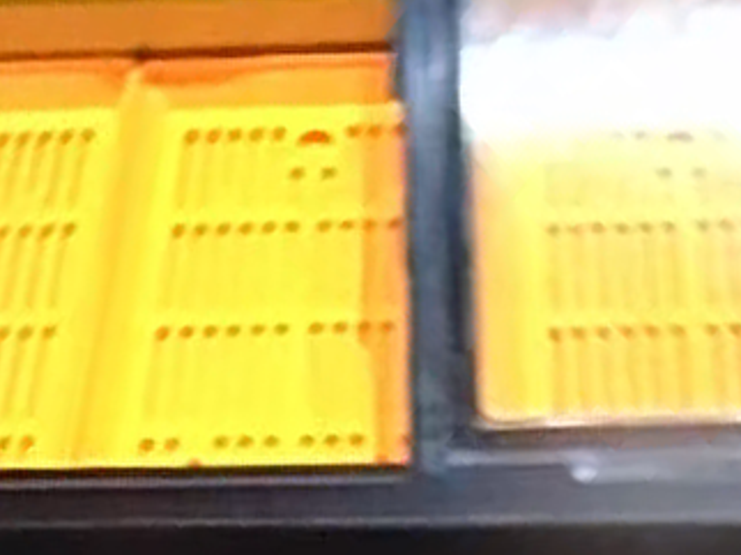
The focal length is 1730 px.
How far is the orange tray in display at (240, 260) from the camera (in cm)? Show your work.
Edge pixels: (240, 57), (240, 467)
Real size ≈ 23.0 cm
Size in pixels = 467 − 57 = 410 px
Depth = focal length × real size / size in pixels = 1730 × 23.0 / 410 = 97.0 cm
